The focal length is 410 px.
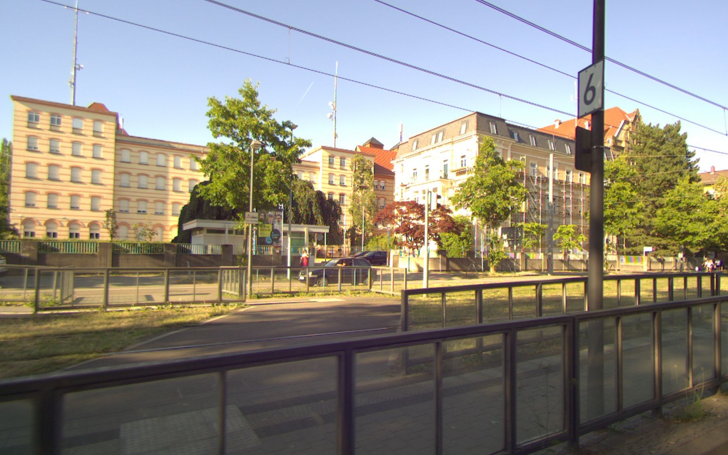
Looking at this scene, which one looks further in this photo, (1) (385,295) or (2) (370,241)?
(2) (370,241)

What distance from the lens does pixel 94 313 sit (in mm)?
8332

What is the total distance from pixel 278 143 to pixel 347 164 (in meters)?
56.3

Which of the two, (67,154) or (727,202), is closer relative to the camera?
(727,202)

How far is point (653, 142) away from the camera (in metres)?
59.2

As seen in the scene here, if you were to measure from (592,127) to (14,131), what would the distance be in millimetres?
77879

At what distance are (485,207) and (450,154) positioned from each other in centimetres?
2227

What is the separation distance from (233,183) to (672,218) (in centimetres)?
4921

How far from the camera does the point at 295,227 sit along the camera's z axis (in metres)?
32.7

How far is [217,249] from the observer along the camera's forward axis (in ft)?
97.1

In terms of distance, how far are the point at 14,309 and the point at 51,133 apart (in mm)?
68053

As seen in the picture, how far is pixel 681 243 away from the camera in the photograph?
56246 millimetres

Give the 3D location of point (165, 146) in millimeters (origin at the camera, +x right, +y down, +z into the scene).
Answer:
(-33749, -13104, 70795)

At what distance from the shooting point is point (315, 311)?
916 cm

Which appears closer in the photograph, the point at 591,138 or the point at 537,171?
the point at 591,138

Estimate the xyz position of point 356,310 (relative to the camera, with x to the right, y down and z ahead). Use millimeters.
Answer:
(-169, 1840, 9451)

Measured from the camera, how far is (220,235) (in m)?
29.8

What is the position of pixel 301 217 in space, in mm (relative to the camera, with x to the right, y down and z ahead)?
(-5550, -823, 36824)

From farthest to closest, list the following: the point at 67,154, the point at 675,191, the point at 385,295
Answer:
the point at 67,154
the point at 675,191
the point at 385,295

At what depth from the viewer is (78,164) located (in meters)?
63.9

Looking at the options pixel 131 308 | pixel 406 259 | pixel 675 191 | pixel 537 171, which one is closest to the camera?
pixel 131 308

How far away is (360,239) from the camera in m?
67.6

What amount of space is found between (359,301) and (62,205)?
68594 mm
